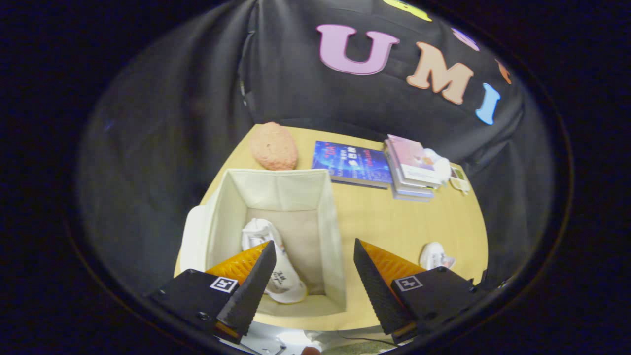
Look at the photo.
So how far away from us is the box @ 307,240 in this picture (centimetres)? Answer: around 35.9 cm
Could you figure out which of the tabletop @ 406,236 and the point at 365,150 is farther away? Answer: the point at 365,150
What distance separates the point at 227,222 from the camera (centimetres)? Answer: around 26.1 cm
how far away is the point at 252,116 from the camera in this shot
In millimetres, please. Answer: around 729 mm
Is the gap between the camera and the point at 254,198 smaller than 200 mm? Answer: no
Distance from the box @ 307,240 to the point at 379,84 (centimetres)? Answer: around 73.0 cm
